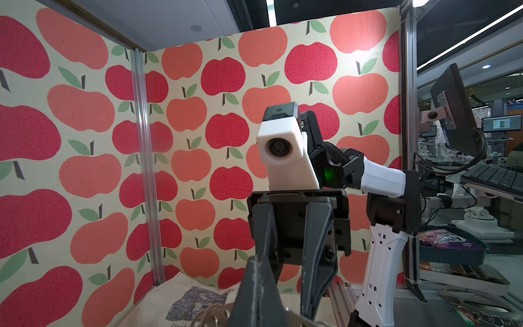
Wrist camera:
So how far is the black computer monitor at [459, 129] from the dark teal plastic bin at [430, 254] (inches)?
16.9
